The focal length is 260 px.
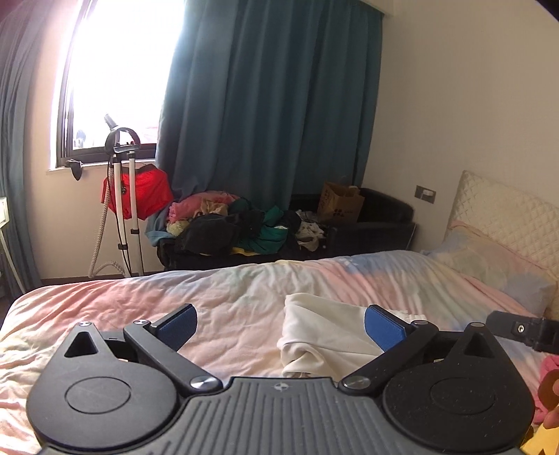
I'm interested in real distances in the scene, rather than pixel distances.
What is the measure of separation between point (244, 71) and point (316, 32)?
661mm

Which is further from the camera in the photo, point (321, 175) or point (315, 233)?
point (321, 175)

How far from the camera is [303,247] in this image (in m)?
1.476

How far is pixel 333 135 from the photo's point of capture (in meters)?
1.861

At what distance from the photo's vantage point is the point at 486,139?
104.4 centimetres

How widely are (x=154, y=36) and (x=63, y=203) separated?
130.9cm

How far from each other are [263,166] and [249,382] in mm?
1779

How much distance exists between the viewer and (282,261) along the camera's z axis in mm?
928

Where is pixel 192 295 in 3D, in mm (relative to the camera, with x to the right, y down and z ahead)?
(-244, 142, 674)

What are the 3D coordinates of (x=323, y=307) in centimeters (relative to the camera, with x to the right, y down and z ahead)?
(10.3, 15.7, 63.0)

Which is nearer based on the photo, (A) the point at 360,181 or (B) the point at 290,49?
(B) the point at 290,49

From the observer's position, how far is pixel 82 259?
58.20 inches

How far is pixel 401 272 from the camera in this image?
3.053ft

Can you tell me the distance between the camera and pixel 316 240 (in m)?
1.517

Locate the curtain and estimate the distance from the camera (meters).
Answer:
(273, 116), 1.611 meters

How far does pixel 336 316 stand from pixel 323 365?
15.6 cm

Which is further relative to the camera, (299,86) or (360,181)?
(360,181)

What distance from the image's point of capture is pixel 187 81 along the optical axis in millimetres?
1301

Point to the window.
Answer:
(108, 81)
